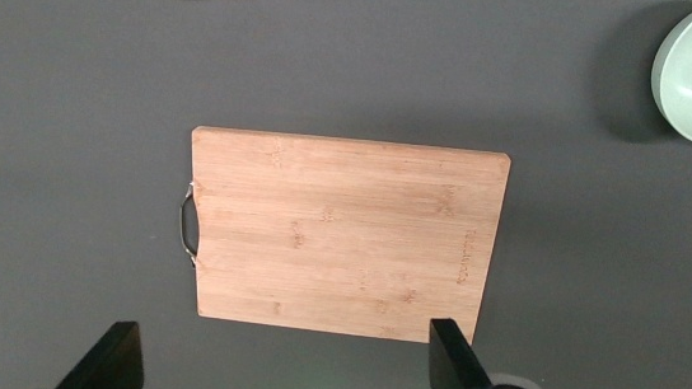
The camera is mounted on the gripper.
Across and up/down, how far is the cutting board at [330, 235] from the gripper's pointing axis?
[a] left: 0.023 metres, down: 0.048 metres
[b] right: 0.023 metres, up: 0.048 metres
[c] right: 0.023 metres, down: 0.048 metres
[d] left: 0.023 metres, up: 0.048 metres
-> c
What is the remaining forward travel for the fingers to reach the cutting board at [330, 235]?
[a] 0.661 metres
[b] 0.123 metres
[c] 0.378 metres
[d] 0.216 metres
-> c
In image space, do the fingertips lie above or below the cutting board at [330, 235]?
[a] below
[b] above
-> a
